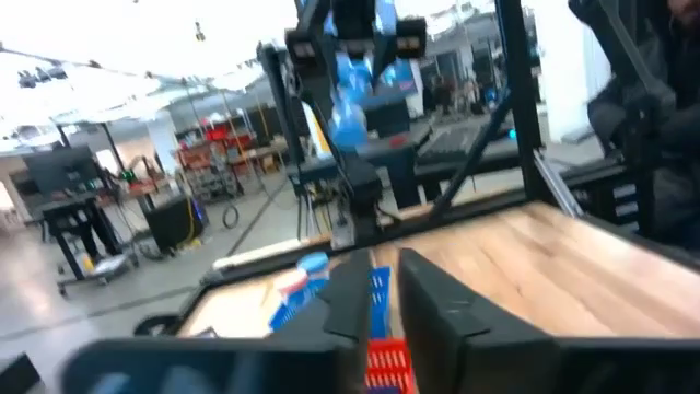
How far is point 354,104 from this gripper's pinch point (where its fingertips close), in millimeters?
398

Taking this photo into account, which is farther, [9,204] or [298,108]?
[9,204]

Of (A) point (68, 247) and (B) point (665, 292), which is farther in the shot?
(A) point (68, 247)

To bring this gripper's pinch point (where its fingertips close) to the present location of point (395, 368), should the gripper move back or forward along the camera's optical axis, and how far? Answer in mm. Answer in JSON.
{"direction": "forward", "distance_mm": 243}

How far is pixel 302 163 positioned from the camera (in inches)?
46.47

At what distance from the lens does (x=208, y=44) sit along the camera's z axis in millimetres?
4640

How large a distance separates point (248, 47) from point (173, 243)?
8.844ft

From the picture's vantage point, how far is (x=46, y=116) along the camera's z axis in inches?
176.19

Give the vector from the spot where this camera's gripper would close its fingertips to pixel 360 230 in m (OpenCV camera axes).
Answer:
(0.005, 0.043, 0.626)

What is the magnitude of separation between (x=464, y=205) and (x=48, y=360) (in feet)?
10.14

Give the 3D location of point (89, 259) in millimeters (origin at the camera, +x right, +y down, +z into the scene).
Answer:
(-2956, 668, 3921)

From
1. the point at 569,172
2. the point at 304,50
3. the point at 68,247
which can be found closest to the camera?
the point at 304,50

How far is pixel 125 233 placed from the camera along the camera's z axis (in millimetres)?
4458

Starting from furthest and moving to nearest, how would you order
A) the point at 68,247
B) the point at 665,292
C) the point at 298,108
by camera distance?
1. the point at 68,247
2. the point at 298,108
3. the point at 665,292

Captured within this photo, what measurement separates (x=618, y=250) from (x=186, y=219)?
453.3cm

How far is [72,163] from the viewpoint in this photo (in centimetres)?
352.3

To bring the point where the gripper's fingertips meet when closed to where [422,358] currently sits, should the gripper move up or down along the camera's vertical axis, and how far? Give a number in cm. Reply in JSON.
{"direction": "down", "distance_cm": 1.7}

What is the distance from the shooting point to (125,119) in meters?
4.72

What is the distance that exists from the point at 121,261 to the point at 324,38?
4.34 metres

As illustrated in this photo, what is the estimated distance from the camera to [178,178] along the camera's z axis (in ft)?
16.51

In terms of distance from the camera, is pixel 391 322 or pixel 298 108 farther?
pixel 298 108

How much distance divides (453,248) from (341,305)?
597 mm

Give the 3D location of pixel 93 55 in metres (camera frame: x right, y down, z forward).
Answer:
(-2.979, -1.662, 4.016)

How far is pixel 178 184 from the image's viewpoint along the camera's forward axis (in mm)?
5034

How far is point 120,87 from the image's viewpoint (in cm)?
461.3

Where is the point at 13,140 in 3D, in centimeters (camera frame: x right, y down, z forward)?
(-429.4, -75.3, 443.4)

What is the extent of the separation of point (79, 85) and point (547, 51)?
5.60 m
